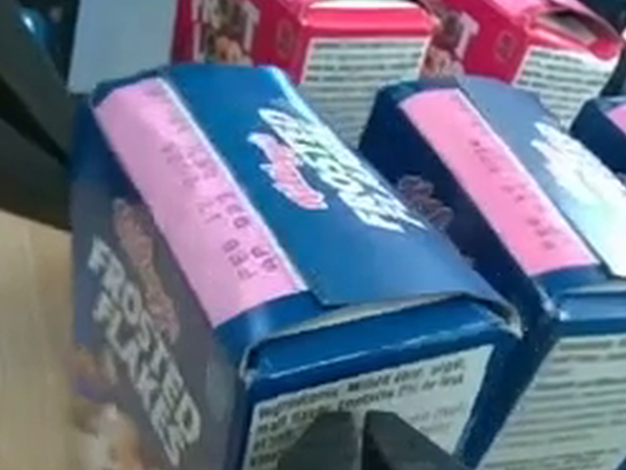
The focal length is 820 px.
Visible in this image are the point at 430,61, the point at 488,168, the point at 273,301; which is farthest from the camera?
the point at 430,61

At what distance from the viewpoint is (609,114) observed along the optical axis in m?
0.20

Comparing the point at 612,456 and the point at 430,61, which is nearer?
the point at 612,456

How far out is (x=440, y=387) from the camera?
0.11 m

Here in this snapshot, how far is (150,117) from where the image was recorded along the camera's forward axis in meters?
0.13

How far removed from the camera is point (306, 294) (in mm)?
102

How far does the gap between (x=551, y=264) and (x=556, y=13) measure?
0.449 ft

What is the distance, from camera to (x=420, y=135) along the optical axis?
159 millimetres

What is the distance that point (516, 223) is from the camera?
138mm

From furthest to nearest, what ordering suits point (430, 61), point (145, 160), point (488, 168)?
point (430, 61) > point (488, 168) > point (145, 160)

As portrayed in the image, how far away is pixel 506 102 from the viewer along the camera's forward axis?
17.1cm

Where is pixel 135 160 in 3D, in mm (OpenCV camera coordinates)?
(-27, -11, 126)

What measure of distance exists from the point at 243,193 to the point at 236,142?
0.01m

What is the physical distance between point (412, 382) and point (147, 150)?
53 millimetres

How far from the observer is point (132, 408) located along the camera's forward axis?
0.457 ft

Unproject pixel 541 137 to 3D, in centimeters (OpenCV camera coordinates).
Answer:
(4.4, -1.9, 16.3)

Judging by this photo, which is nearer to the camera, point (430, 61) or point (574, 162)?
point (574, 162)

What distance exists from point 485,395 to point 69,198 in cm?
8.6

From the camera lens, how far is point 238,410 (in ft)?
0.33

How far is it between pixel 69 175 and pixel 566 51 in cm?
15.4

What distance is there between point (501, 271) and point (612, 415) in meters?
0.04

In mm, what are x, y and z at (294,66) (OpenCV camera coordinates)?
(-5, -40, 205)
